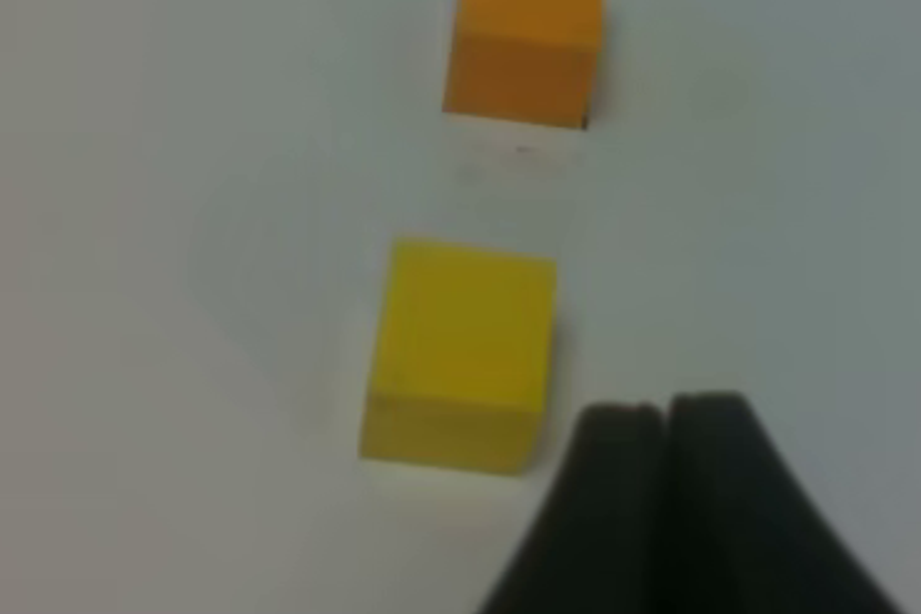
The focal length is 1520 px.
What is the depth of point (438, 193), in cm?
42.6
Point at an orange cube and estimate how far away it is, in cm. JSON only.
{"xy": [530, 23], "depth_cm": 41.7}
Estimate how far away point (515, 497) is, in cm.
37.6
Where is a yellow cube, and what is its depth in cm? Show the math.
Location: (460, 353)
Opposite edges: (447, 467), (477, 247)
Apparent size = sqrt((477 - 447)**2 + (467 - 247)**2) = 222 px
Physical size ~ 5.5 cm
Distance from the camera = focal length * physical size / apparent size = 1520 * 5.5 / 222 = 37.7 cm
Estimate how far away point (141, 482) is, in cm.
36.0
